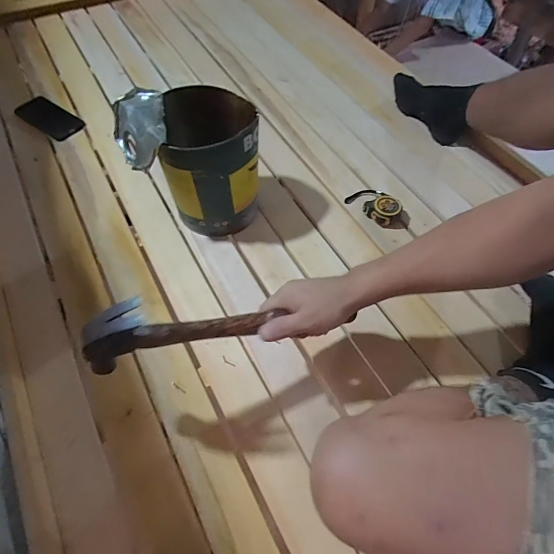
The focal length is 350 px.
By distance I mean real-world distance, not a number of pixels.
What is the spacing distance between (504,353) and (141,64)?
1.074 m

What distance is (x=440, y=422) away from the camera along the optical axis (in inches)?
14.98

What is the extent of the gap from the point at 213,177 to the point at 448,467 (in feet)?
1.626

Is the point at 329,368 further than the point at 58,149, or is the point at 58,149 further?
the point at 58,149

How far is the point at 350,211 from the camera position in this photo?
2.344 feet

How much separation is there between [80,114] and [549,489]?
1059 millimetres

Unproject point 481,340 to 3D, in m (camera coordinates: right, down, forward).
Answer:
(0.344, 0.108, 0.573)

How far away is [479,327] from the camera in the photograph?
0.596 metres

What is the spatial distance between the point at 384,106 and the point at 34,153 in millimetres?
821

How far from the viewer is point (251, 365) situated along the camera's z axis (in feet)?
1.822

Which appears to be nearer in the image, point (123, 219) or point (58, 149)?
point (123, 219)

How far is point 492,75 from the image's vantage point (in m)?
1.910

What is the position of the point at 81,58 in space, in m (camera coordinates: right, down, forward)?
(-0.518, -0.581, 0.958)

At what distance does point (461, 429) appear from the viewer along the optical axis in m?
0.372

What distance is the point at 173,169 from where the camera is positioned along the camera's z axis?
55.5cm

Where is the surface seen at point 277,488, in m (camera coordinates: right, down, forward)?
(0.001, 0.288, 0.465)

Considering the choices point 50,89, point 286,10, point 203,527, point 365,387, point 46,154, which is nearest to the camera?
point 203,527

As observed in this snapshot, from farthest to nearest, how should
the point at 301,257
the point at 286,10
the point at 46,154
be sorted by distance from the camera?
1. the point at 286,10
2. the point at 46,154
3. the point at 301,257

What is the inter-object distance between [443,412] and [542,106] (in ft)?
1.531

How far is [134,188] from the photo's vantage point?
28.68 inches

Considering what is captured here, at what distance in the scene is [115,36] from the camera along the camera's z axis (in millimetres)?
993

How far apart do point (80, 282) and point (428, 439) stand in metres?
0.601
